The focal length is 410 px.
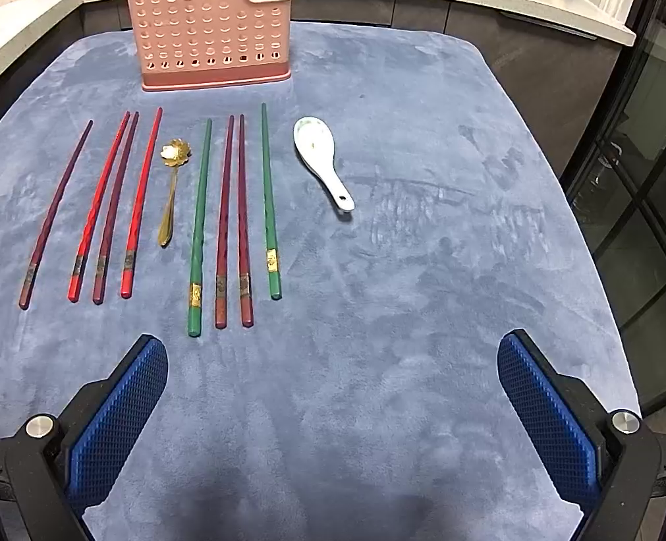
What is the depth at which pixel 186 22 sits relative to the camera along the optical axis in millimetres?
360

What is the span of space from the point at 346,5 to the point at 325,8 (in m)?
0.044

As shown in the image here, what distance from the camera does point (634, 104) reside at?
824 millimetres

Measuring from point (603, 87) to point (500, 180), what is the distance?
838mm

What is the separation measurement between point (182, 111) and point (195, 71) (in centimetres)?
5.7

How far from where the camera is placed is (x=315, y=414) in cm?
24.0

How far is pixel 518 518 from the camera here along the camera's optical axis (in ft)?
0.659

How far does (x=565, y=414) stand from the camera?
0.076 meters

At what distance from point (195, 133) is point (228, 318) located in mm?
213

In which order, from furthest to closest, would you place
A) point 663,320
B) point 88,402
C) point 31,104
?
point 663,320
point 31,104
point 88,402

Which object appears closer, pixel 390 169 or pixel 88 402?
pixel 88 402

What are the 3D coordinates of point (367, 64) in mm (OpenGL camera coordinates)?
(45, 268, -484)

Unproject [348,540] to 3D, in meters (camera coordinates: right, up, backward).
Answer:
(0.008, -0.155, -0.195)

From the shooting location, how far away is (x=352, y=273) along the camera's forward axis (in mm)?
300

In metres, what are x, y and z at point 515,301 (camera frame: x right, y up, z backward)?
(0.141, -0.027, -0.294)

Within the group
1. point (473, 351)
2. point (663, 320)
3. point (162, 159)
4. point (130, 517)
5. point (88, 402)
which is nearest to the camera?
point (88, 402)

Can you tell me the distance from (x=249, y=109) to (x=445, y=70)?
0.281 metres

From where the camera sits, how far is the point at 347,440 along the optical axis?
231mm

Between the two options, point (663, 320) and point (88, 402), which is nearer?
point (88, 402)

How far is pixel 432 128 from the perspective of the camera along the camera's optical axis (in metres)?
0.413

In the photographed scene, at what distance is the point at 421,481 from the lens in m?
0.218

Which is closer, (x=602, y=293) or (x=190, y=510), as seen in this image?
(x=190, y=510)

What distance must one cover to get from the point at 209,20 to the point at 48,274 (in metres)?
0.303
